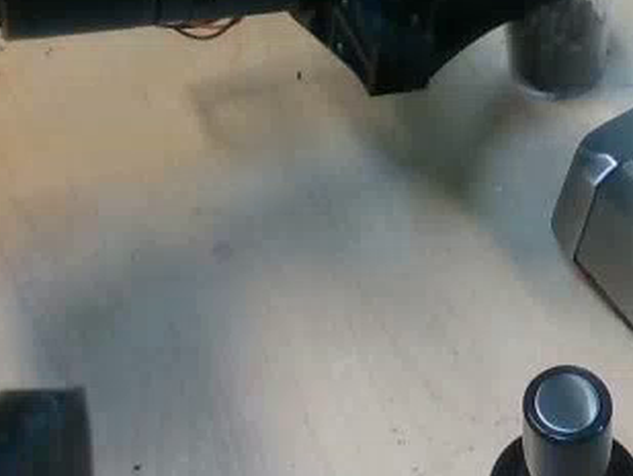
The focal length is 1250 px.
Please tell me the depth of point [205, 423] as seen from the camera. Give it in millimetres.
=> Estimated at 438 millimetres.
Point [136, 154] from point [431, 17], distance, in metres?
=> Straight line: 0.175 metres.
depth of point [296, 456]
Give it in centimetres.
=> Approximately 42.4 centimetres.
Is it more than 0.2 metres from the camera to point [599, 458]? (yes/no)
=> yes
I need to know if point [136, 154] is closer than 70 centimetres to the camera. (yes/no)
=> yes
